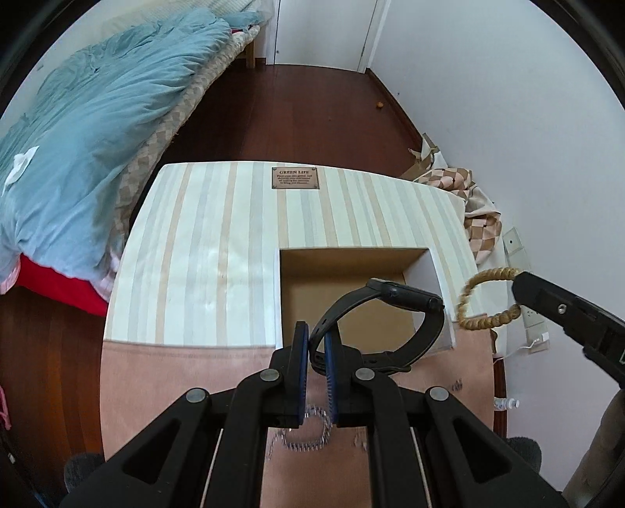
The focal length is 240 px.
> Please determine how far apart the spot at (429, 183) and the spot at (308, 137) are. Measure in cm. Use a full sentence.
A string stretched from the spot at (429, 183) to the spot at (308, 137) would measure 69.8 cm.
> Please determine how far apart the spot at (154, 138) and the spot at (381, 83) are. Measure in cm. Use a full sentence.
A string stretched from the spot at (154, 138) to the spot at (381, 83) would measure 189.2 cm.
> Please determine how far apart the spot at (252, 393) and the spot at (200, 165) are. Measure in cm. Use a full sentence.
A string stretched from the spot at (252, 393) to the spot at (200, 165) would measure 39.7 cm.
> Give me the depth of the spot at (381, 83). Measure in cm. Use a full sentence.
In camera coordinates, the spot at (381, 83) has a depth of 151.2 cm.
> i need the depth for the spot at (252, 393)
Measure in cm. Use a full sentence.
Along the camera's viewing axis, the spot at (252, 393) is 7.0 cm out.
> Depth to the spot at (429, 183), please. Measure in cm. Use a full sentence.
The spot at (429, 183) lies at roughly 69.6 cm from the camera.
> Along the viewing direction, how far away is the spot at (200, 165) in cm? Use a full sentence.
The picture puts the spot at (200, 165) at a depth of 35.5 cm.
